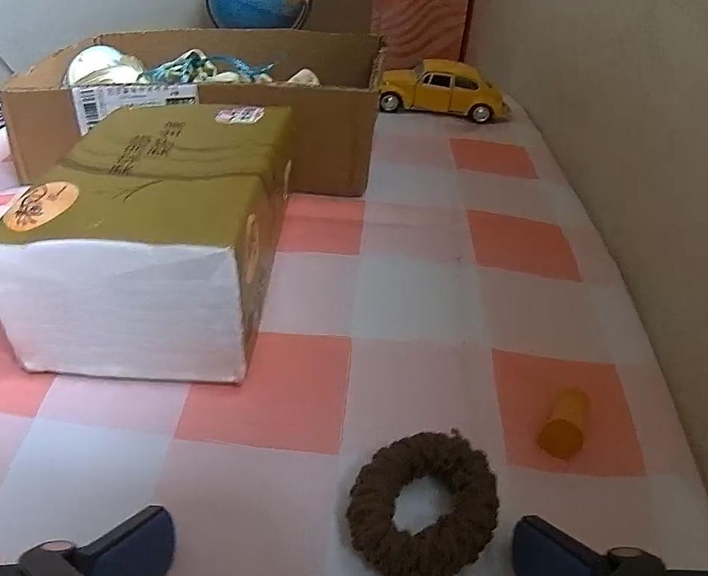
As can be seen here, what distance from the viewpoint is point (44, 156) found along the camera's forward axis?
297 millimetres

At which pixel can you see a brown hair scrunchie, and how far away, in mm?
(424,507), 155 mm

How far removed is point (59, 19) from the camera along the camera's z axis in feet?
3.771

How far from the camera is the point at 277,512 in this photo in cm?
15.2

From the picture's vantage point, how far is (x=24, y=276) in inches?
6.38

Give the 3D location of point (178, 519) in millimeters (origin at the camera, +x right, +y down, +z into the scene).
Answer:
(-52, 66, 147)

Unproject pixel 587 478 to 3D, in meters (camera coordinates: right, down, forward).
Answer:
(0.079, 0.061, 0.167)

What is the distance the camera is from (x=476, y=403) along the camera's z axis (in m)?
0.192

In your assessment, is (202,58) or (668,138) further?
(202,58)

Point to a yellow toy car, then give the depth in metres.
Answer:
[447, 90], 0.425 metres

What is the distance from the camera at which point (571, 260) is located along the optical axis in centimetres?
27.5

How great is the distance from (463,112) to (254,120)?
0.247m

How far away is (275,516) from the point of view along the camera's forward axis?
151 millimetres

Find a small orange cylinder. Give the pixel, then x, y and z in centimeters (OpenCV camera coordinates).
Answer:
(564,431), at (7.1, 4.6, 17.3)

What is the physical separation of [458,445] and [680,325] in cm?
13.1

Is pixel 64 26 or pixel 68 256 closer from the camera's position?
pixel 68 256

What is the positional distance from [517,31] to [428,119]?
213mm

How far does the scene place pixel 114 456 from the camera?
0.537 ft

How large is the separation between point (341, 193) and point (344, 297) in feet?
0.297

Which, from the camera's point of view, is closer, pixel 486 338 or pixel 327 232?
pixel 486 338
